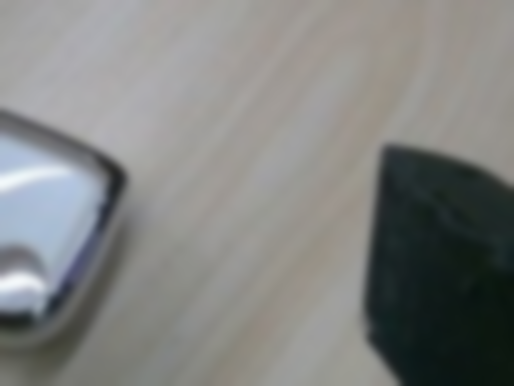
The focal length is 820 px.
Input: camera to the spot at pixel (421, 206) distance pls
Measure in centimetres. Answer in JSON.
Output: {"estimate_cm": 9.5}
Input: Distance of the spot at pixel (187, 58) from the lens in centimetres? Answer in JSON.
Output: {"estimate_cm": 18.7}
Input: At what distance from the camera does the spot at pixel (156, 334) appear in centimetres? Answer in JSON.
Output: {"estimate_cm": 15.8}
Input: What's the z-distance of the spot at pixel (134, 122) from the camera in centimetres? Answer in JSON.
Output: {"estimate_cm": 17.7}
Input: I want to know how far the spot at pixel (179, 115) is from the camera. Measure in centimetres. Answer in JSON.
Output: {"estimate_cm": 18.0}
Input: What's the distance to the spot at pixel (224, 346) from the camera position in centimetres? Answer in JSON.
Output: {"estimate_cm": 16.0}
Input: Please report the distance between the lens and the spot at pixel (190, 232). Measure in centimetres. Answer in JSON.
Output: {"estimate_cm": 16.9}
